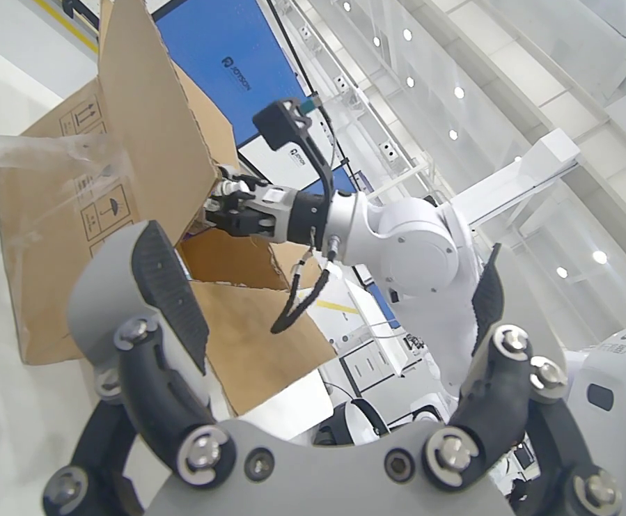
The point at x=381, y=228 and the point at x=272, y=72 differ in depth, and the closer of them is the point at x=381, y=228.
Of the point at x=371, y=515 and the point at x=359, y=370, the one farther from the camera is the point at x=359, y=370.
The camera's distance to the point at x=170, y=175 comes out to 25 centimetres.
